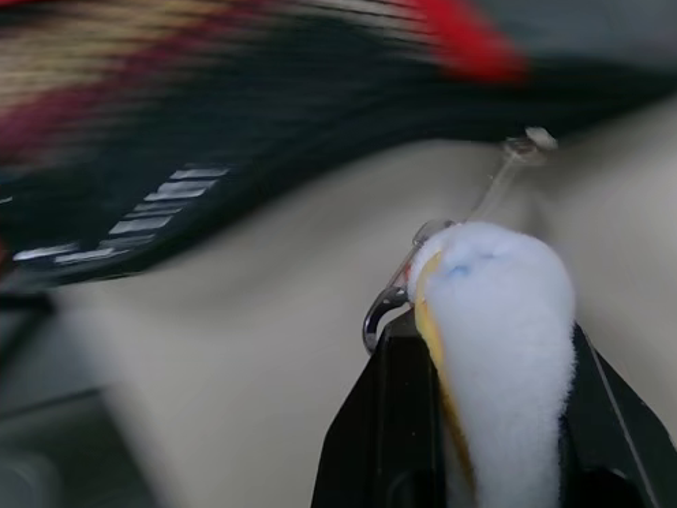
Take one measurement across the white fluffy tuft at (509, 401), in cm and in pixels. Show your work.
Actual span ≈ 1.5 cm
Edge pixels: (449, 421), (571, 381)
Span in pixels = sqrt((571 - 449)^2 + (421 - 381)^2) = 128 px
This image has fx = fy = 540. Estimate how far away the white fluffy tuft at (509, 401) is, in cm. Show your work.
Depth = focal length * actual span / span in pixels = 540 * 1.5 / 128 = 6.3 cm
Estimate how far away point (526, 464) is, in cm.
6.1
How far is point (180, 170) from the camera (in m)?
0.131
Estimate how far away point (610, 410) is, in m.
0.062
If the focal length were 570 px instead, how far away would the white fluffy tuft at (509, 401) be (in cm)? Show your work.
Depth = focal length * actual span / span in pixels = 570 * 1.5 / 128 = 6.7 cm
